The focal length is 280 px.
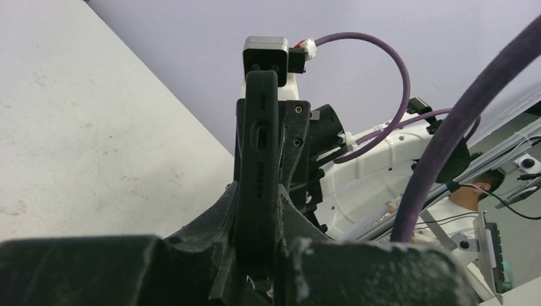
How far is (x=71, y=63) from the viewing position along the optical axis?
0.493 m

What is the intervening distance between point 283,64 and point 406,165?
11.03 inches

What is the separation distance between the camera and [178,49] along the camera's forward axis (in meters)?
0.756

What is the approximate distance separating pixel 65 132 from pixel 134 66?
0.344m

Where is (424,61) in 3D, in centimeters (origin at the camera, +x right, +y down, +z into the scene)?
(41.3, -25.2, 72.7)

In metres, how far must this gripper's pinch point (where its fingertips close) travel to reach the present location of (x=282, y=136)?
0.092

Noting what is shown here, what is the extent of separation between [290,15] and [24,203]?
666 mm

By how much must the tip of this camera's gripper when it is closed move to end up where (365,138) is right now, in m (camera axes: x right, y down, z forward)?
(0.141, -0.042, 0.239)

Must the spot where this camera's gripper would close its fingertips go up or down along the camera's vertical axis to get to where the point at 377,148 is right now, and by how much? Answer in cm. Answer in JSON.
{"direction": "up", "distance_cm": 2.8}

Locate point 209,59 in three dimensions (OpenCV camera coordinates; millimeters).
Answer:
(-163, -266, 757)

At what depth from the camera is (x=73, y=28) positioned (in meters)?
0.575

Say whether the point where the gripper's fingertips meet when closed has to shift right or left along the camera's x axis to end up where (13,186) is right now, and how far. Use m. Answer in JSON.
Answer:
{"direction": "left", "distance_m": 0.269}

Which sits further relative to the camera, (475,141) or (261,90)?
(475,141)

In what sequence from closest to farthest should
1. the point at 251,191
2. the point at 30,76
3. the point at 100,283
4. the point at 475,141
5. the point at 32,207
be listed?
1. the point at 100,283
2. the point at 251,191
3. the point at 32,207
4. the point at 30,76
5. the point at 475,141

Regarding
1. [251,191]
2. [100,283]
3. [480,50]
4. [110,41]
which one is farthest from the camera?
[480,50]

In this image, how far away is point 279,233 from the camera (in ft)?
0.268

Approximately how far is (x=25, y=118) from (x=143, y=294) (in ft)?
1.466

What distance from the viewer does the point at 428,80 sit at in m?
0.740

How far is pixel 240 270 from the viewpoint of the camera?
0.268ft

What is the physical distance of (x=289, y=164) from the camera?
8.55 inches

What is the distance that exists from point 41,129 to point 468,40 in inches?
36.36

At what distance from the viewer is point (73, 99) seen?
1.449 ft

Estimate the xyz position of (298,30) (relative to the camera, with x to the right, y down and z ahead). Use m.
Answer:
(0.076, -0.327, 0.717)

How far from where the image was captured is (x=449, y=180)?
440 mm

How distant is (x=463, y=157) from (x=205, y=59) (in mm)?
640

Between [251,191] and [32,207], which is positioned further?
[32,207]

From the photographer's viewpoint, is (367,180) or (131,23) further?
(131,23)
